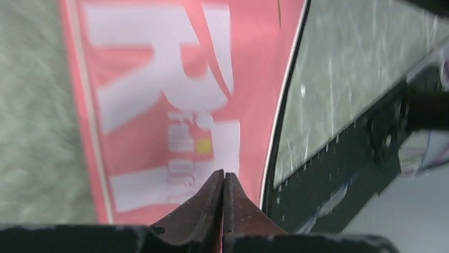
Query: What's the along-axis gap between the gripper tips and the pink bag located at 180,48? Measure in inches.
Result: Approximately 4.3 inches
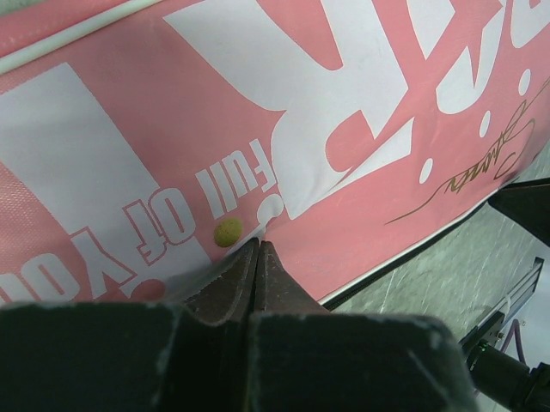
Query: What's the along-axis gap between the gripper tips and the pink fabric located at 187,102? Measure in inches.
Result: Approximately 0.5 inches
